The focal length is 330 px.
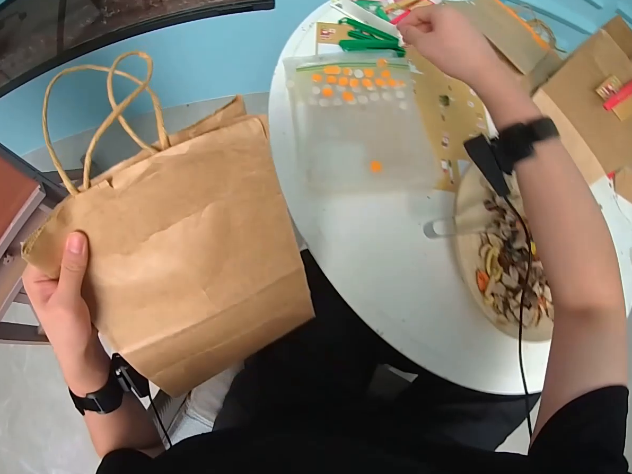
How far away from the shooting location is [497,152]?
278mm

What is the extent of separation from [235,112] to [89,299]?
7.76 inches

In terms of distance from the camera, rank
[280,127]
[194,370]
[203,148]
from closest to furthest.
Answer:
[203,148]
[194,370]
[280,127]

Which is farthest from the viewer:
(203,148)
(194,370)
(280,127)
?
(280,127)

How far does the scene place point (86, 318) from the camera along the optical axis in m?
0.215

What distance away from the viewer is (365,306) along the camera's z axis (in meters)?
0.402

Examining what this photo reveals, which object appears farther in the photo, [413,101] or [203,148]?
[413,101]

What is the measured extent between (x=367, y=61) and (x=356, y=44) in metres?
0.046

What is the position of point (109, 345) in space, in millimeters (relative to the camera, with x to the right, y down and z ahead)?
(-231, 115, 293)

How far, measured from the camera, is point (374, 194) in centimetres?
42.7

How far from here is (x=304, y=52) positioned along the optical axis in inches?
19.02

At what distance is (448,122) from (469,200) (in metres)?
0.145

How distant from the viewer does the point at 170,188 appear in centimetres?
20.7

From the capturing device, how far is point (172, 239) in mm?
234

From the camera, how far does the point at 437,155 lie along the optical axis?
45.0 centimetres

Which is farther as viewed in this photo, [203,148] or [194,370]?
[194,370]

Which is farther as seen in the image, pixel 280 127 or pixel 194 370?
pixel 280 127

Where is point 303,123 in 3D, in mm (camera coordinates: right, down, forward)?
(-17, -160, 440)

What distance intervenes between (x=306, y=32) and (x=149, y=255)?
0.472m

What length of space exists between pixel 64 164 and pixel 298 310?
1.135 m

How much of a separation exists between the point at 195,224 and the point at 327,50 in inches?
15.99

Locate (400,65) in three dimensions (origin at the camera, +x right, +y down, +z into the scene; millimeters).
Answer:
(137, -282, 465)

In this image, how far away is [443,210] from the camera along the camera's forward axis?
0.431m
